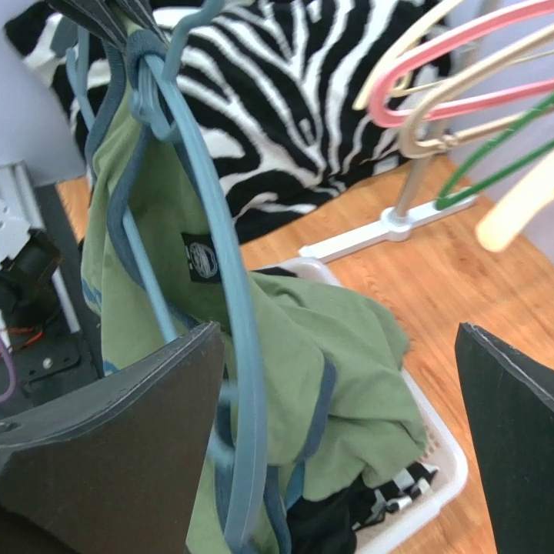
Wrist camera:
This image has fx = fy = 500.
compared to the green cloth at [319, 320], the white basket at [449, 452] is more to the right in this shot.
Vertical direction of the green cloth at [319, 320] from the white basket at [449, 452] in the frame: up
